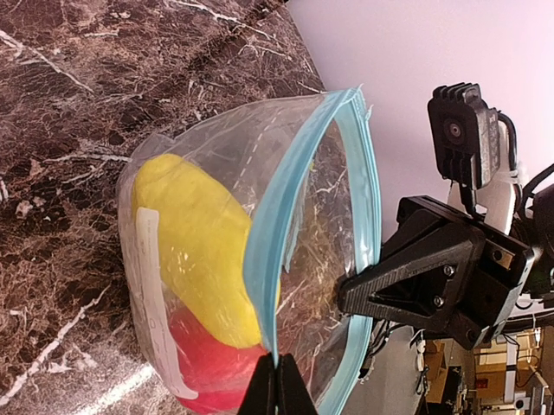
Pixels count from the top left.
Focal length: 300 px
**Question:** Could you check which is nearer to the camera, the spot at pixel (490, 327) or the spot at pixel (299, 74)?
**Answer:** The spot at pixel (490, 327).

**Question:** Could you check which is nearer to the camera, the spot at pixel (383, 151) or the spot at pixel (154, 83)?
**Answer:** The spot at pixel (154, 83).

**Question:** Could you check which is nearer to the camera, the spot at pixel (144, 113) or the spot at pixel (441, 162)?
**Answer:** The spot at pixel (441, 162).

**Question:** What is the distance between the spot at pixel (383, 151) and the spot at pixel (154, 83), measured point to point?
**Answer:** Around 54.5 cm.

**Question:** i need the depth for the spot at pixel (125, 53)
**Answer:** Around 27.6 cm.

